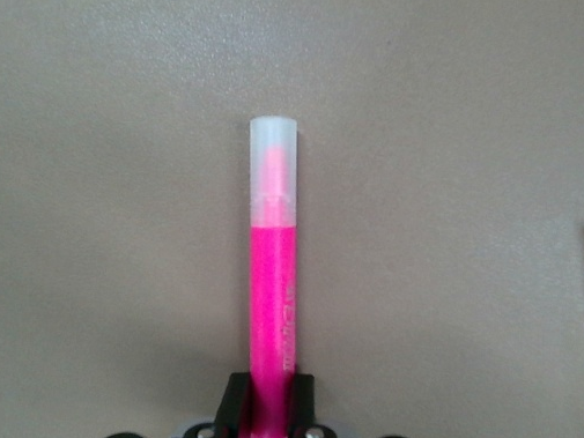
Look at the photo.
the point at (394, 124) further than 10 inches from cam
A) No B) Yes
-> A)
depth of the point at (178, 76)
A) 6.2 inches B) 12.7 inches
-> A)
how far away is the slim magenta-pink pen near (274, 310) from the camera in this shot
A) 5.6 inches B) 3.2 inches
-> A)
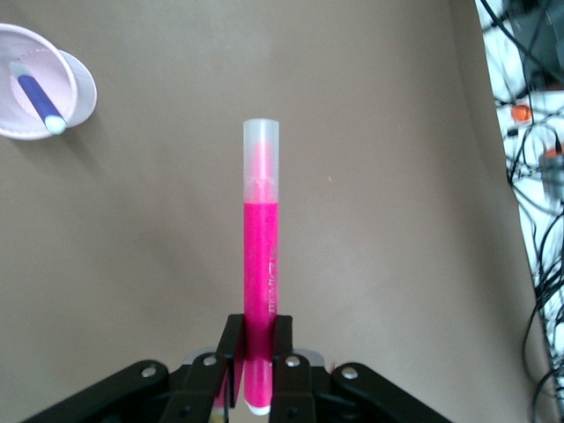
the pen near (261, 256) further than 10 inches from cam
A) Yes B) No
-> B)
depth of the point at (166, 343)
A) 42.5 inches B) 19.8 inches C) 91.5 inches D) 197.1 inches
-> B)
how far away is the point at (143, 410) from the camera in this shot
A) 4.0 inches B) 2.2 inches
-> A)
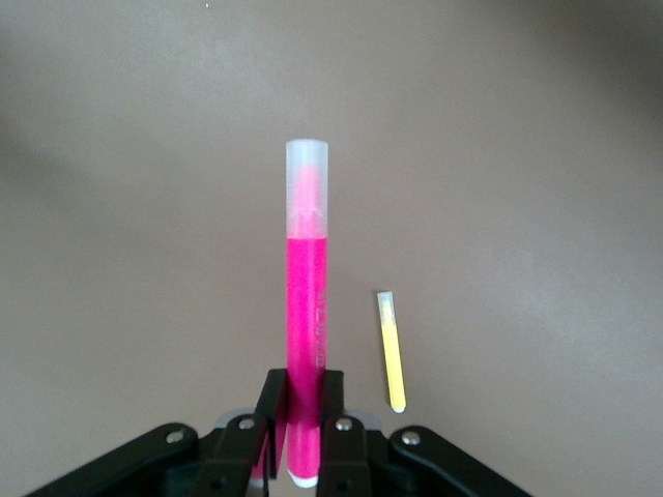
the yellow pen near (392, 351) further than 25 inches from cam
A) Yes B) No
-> B)
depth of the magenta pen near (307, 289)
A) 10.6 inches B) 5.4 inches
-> B)
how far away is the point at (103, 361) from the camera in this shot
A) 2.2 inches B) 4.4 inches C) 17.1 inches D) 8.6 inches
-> C)
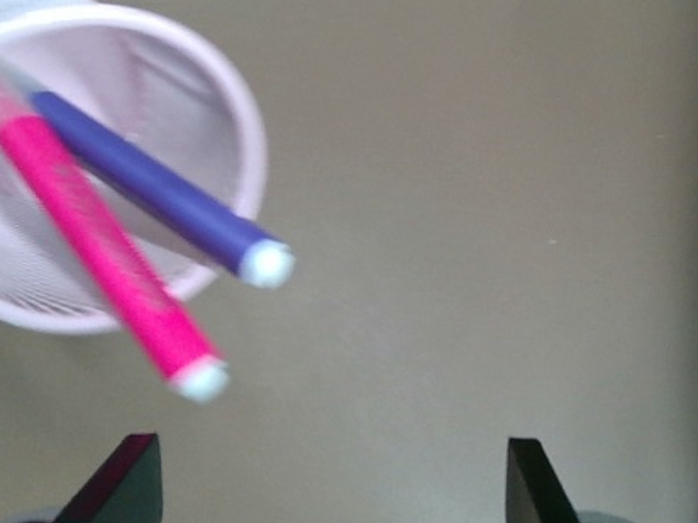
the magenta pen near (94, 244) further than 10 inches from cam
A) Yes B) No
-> B)
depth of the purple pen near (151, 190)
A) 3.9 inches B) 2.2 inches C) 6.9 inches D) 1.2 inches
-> C)
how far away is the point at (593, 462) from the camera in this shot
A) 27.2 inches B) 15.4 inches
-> A)
